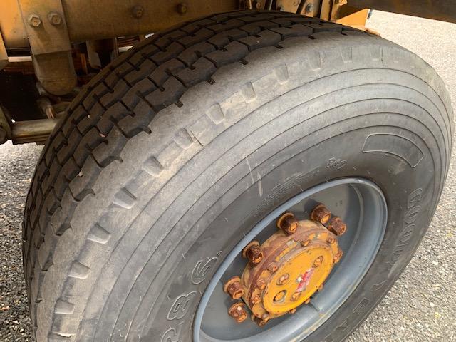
the yellow wheel hub z-depth: 1.4 m.
length of the yellow wheel hub: 0.3 m.
